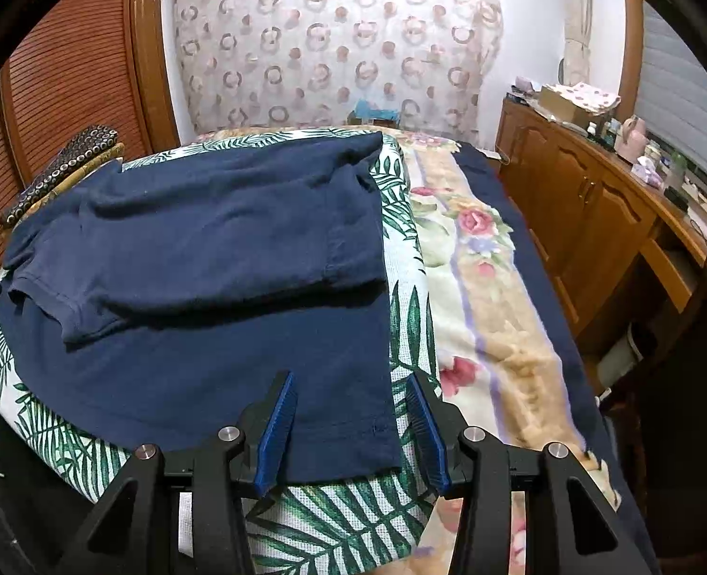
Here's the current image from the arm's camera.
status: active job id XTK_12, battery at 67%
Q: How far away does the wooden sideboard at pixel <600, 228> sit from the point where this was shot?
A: 85.1 centimeters.
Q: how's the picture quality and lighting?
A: decently lit, a bit soft in detail
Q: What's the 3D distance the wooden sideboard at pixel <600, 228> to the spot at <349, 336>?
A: 122.5 centimeters.
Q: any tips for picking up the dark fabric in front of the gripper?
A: pinch it by an edge or corner and lift slowly so the cloth underneath doesn't come along.
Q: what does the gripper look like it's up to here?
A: it seems to be folding a piece of clothing laid out on a bed.
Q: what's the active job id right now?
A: XTK_12
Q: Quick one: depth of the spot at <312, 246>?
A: 18.8 centimeters.
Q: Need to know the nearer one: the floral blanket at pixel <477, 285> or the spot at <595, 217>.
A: The floral blanket at pixel <477, 285>.
